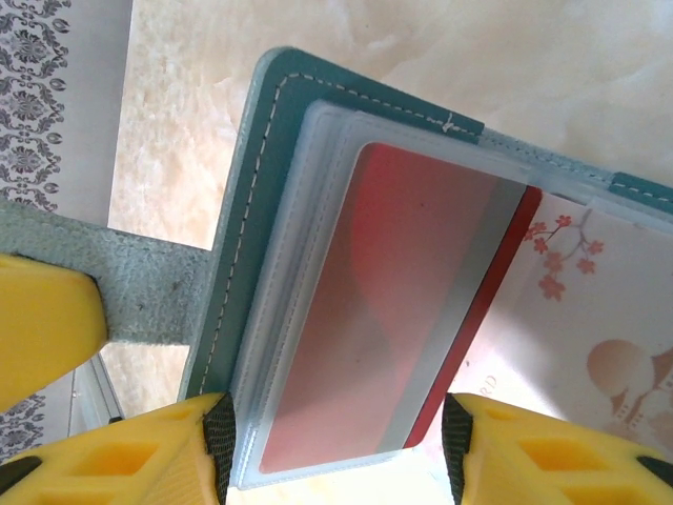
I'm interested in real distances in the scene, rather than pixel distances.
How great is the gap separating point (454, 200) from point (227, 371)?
6.0 cm

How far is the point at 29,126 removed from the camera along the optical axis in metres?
0.449

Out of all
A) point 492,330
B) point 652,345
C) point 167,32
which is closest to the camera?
point 652,345

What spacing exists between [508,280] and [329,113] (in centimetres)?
7.6

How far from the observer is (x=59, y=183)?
1.600ft

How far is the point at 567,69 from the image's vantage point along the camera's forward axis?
0.350 feet

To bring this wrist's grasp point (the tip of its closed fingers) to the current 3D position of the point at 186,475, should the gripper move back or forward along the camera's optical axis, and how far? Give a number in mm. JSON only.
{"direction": "back", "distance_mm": 25}

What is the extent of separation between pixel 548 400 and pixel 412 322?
0.144 ft

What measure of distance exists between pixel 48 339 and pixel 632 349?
0.121 meters

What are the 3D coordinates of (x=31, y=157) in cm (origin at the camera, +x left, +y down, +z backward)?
(34.4, -11.2, -46.1)

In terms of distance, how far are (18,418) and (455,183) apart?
2.420ft

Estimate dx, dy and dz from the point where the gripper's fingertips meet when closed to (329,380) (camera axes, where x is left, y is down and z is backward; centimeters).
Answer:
(0.2, -0.6, -0.6)

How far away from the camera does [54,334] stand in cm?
7.1

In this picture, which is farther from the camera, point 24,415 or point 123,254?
point 24,415

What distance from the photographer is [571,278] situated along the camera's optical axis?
10.5 cm

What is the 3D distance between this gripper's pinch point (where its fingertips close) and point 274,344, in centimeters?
2.3

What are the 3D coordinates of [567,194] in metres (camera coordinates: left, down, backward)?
(-0.055, -0.015, -0.098)

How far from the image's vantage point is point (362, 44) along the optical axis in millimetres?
162

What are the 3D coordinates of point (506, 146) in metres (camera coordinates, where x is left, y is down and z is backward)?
(-0.035, -0.023, -0.085)

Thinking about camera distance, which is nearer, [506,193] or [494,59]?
[506,193]

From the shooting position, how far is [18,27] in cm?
41.2

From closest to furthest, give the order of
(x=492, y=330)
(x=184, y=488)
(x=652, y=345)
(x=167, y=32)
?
(x=184, y=488)
(x=652, y=345)
(x=492, y=330)
(x=167, y=32)

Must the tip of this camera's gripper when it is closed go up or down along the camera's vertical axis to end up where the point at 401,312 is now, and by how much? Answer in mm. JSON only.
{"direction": "up", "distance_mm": 22}

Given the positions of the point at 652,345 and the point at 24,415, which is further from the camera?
the point at 24,415

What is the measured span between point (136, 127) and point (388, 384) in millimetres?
363

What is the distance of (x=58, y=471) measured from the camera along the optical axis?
61 millimetres

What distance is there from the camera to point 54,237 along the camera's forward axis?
0.243 feet
